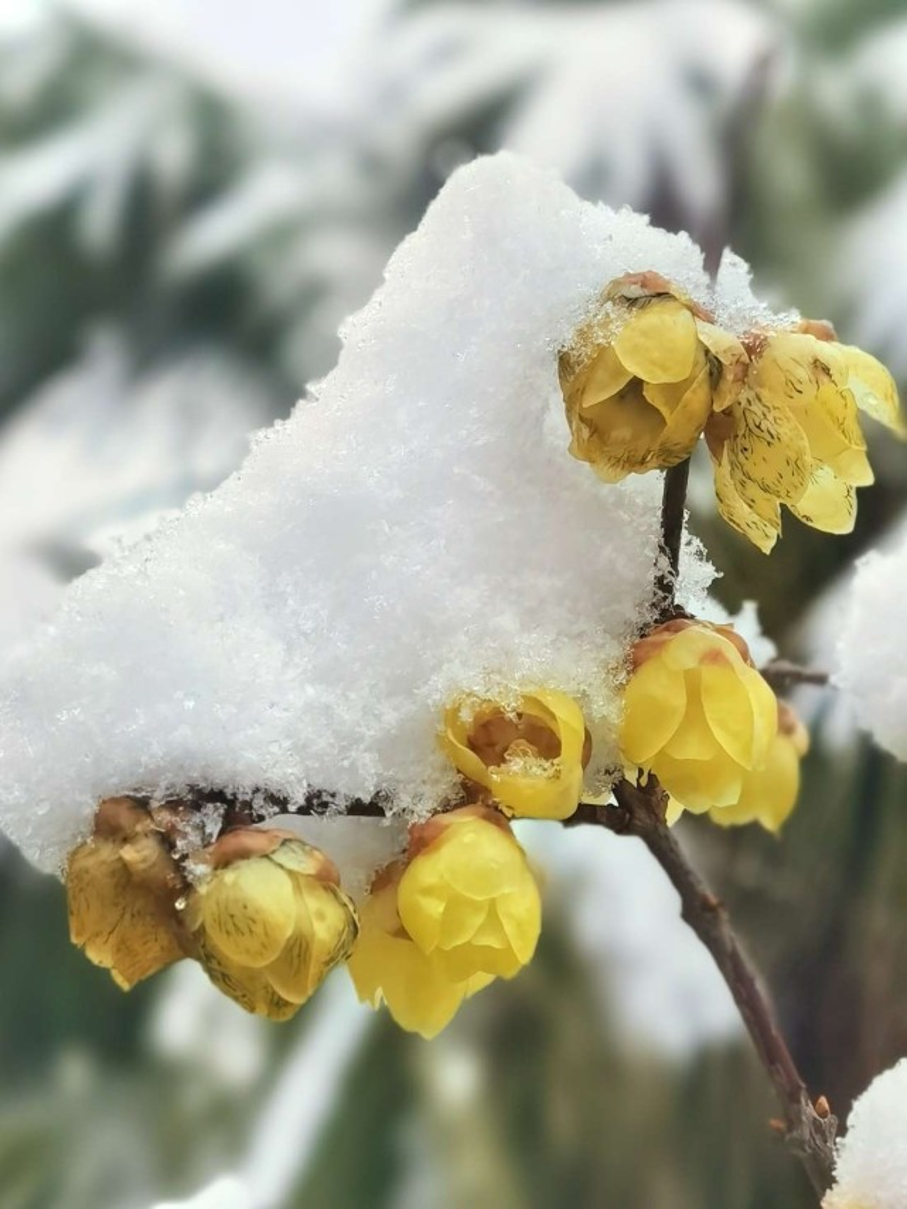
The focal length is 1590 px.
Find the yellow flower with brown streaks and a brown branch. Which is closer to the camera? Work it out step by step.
Yellow flower with brown streaks: at (797, 432), depth ≈ 14.9 cm
Brown branch: at (732, 967), depth ≈ 18.3 cm
Compare the depths: 14.9 < 18.3
Closer to the camera: yellow flower with brown streaks
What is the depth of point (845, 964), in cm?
25.6
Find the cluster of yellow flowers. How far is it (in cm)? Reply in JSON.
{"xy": [531, 732], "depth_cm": 15.6}
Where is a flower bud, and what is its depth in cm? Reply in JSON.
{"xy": [645, 377], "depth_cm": 14.6}
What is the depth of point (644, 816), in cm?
16.7
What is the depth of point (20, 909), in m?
0.26
